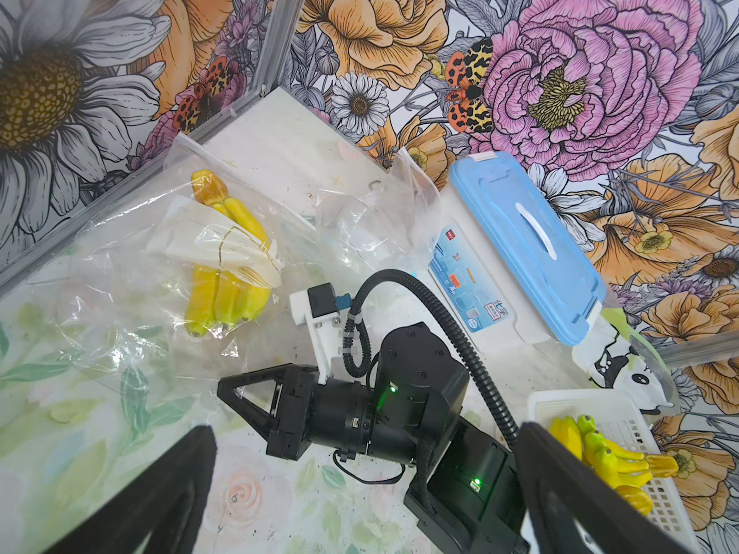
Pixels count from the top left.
What's the additional depth of the point at column 541, row 238 compared with the point at column 541, row 435 in centimetres? A rough figure will do. The gap is 46 centimetres.
Can you measure the point at column 487, row 243 to the point at column 200, row 98 in centimetres? A rough figure will do. It comes to 52 centimetres.
Is distance camera to the point at column 329, row 279 smaller than 90 centimetres? Return a boolean. True
Depth estimate for the point at column 200, row 98, please. (Unit: centimetres) A rough figure will do. 50 centimetres or so.
Which is closer to where the photo was taken from, the point at column 155, row 376 or the point at column 487, row 243? the point at column 155, row 376
